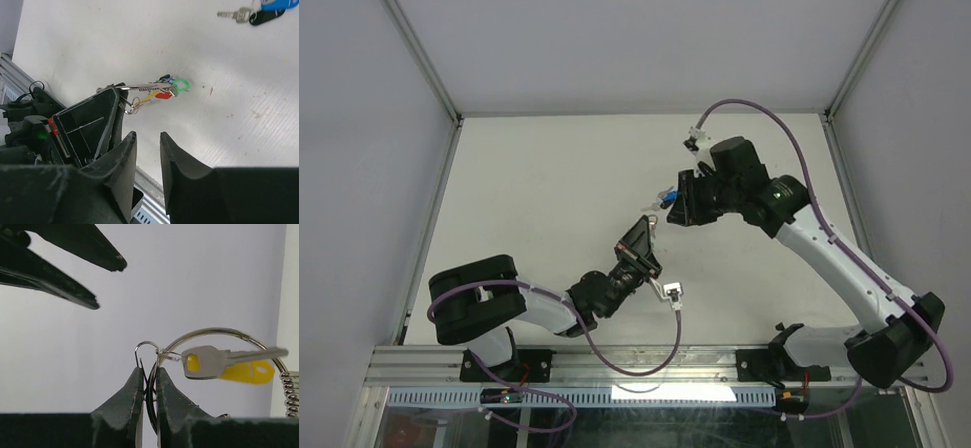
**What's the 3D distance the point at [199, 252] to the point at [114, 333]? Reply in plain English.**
Between the point at [199, 252] and the point at [114, 333], the distance is 312 mm.

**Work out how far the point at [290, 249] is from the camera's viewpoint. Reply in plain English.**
The distance from the camera to the point at [290, 249] is 512 mm.

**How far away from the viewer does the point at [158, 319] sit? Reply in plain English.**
Seen from the camera, the point at [158, 319] lies at a depth of 666 mm.

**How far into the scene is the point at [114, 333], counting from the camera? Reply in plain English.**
The estimated depth of the point at [114, 333] from the camera is 693 mm.

